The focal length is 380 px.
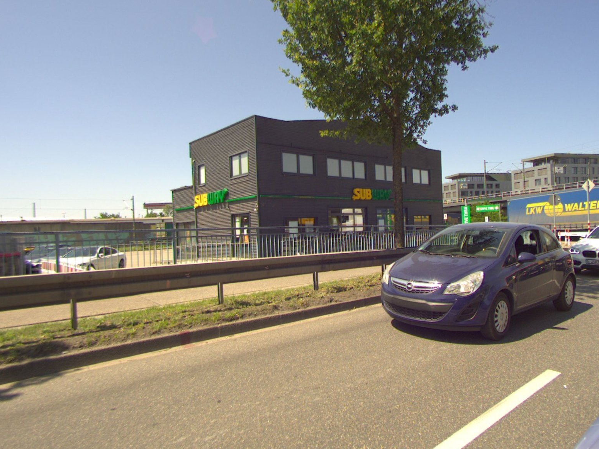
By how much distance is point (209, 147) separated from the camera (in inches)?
895

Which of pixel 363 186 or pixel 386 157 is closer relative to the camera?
pixel 363 186

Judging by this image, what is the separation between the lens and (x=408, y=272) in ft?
17.0

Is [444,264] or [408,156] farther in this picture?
[408,156]

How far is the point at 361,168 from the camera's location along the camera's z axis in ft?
80.0

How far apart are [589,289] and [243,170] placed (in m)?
15.8

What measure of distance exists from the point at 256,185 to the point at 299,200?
277 cm

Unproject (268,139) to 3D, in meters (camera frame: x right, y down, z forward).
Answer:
(-1.60, -4.14, 19.48)

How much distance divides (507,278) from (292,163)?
54.4 ft

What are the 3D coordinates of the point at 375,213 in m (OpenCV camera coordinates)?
(4.91, -0.70, 24.88)

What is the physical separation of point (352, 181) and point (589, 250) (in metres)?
14.4

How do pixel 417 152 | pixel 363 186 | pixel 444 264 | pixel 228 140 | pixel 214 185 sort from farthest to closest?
pixel 417 152
pixel 363 186
pixel 214 185
pixel 228 140
pixel 444 264

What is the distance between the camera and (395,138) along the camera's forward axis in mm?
9056

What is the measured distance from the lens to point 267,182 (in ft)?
64.0

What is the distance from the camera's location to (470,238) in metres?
7.04

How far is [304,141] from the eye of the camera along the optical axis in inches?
830

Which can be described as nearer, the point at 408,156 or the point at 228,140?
the point at 228,140

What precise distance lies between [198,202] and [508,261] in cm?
2074

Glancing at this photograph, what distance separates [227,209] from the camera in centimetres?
2129

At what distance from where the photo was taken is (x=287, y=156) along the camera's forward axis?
67.5 feet

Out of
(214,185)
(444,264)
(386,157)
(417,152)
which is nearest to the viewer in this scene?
(444,264)

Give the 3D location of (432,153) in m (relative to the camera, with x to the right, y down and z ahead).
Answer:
(10.33, -5.33, 29.58)

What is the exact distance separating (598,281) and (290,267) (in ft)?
26.0
